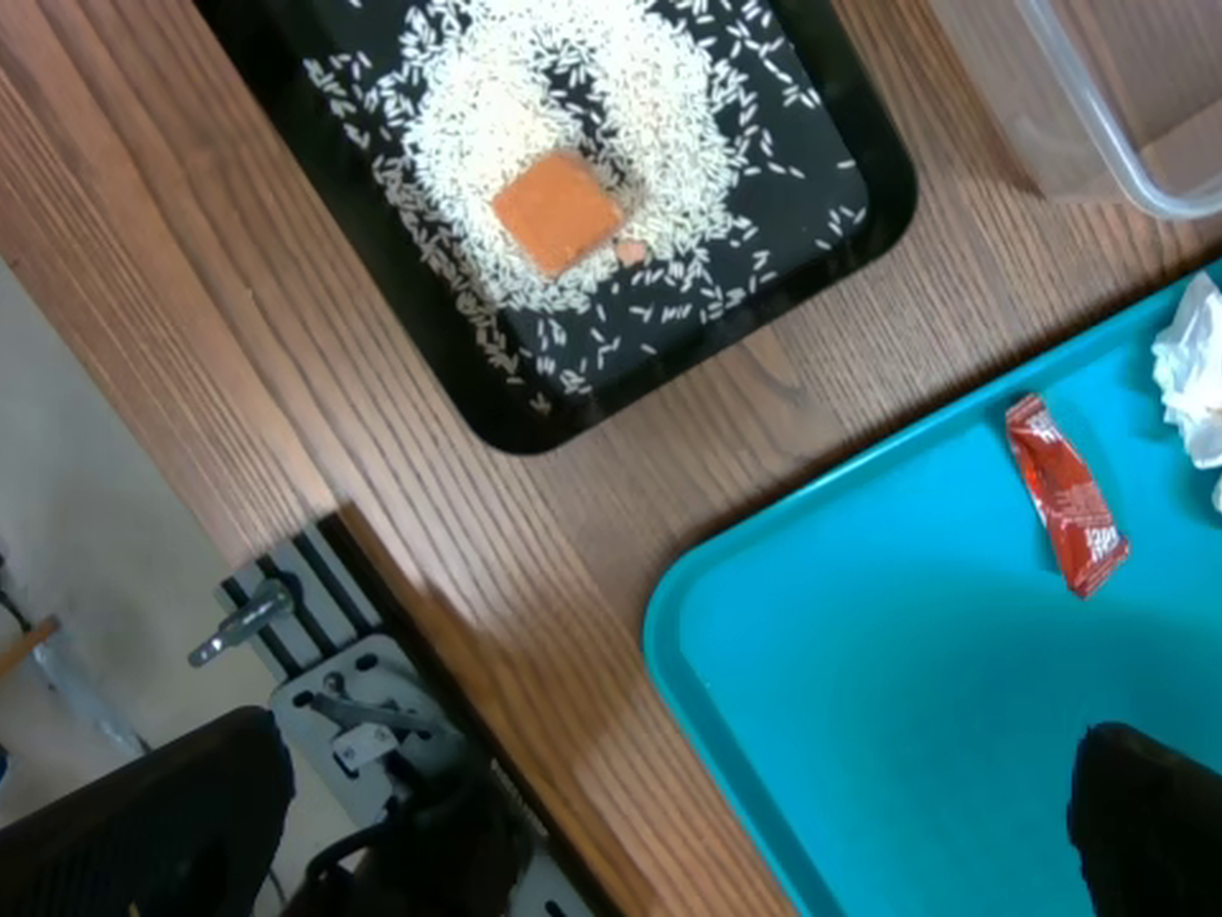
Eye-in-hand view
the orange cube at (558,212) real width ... 0.036 m
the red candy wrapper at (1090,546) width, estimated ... 0.023 m
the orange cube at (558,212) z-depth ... 0.306 m
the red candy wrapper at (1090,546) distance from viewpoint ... 0.332 m
